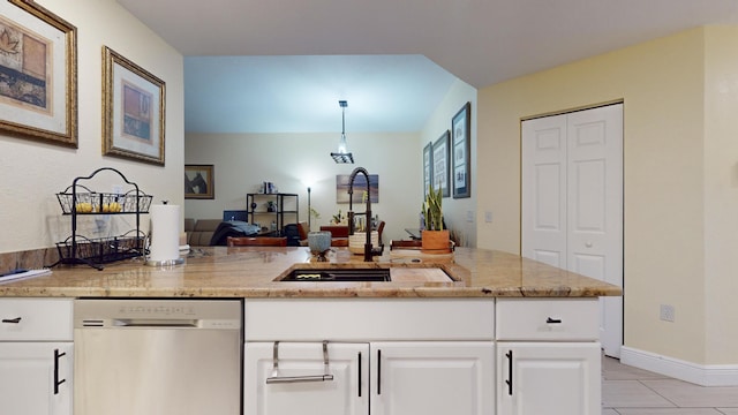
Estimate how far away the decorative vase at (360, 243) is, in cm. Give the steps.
Edges: (348, 240), (379, 240)
Physical span ≈ 17.1 cm
Apparent span = 379 - 348 = 31 px
Focal length ≈ 350 px
Distance from the camera = focal length · physical span / apparent span = 350 · 17.1 / 31 = 193.1 cm
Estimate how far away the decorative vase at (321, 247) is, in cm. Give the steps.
Edges: (321, 230), (321, 261)
Physical span ≈ 16.1 cm
Apparent span = 261 - 230 = 31 px
Distance from the camera = focal length · physical span / apparent span = 350 · 16.1 / 31 = 181.8 cm
